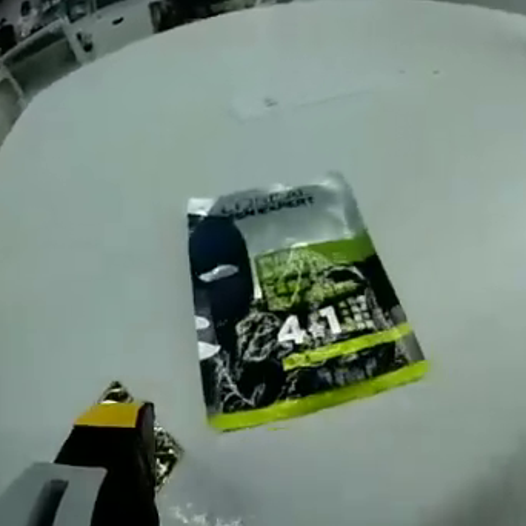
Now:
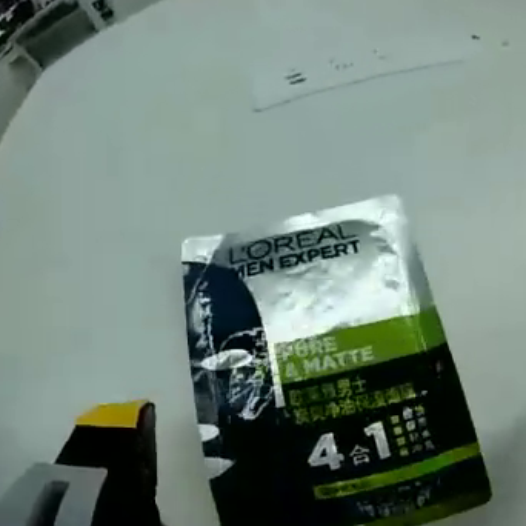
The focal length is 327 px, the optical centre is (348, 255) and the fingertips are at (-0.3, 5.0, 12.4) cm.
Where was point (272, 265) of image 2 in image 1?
[254, 212]
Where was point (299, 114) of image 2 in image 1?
[273, 127]
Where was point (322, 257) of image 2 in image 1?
[289, 206]
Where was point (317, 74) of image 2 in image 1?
[288, 99]
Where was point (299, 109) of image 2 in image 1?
[273, 123]
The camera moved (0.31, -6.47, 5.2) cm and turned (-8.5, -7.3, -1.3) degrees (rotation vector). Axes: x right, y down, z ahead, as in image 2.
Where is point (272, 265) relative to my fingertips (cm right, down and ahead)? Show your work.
Match in image 1: (254, 212)
Lens distortion: small
Corrected for the turn = (254, 212) rotated by (8.5, 7.3, 1.3) degrees = (297, 161)
Disparity in y = 161 - 265 = -104 px
Pixels from centre = 161 - 255 = -94 px
Depth = (focal length × move down - pixels from centre × move ahead) / disparity = (327 × (-6.47) - (-94) × 5.2) / (-104) = (-2115.69 - (-488.8)) / (-104) = -1626.89 / (-104) = 15.6 cm
Right of the camera = (x - centre x) × depth / focal length = (272 - 348) × 15.6 / 327 = -3.6 cm
Down from the camera = (y - centre y) × depth / focal length = (265 - 255) × 15.6 / 327 = 0.5 cm
Offset = (right, down, depth) - fingertips = (-3.6, 0.5, 15.6) - (-0.3, 5.0, 12.4) = (-3.3, -4.5, 3.2) cm
Would closing now pinch that exact spot? no
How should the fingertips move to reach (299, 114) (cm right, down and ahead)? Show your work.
Match in image 1: (273, 127)
Lens distortion: too large to triangulate
Depth by eye ≈ 21.4 cm
Right of the camera ≈ -3.5 cm
Down from the camera ≈ -9.9 cm
Offset = (right, down, depth) - fingertips = (-3.5, -9.9, 21.4) - (-0.3, 5.0, 12.4) = (-3.2, -14.9, 9.0) cm
Would closing now pinch that exact spot? no
